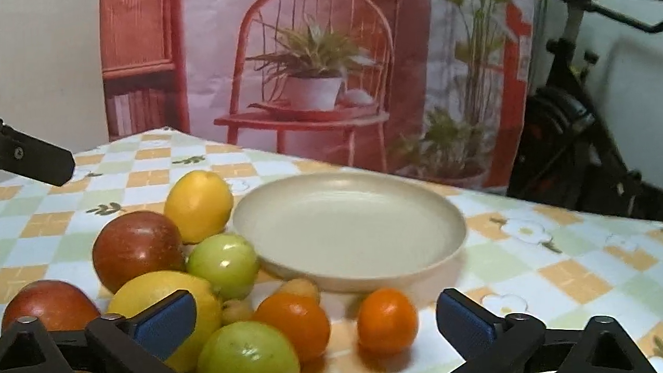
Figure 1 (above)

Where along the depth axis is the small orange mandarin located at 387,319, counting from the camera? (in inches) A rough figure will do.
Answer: 8 inches
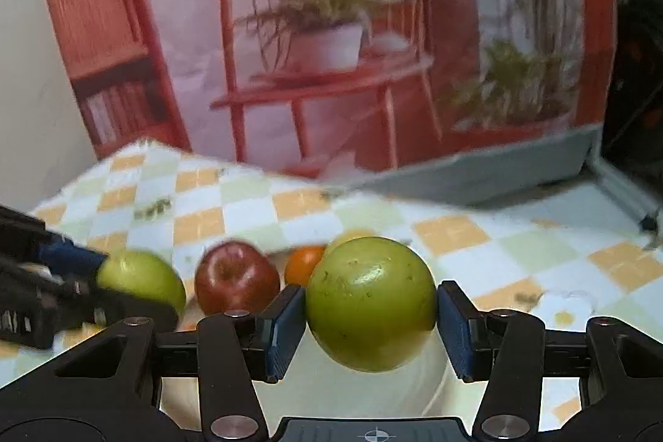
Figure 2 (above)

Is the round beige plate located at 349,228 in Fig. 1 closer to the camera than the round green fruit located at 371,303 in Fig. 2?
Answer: no
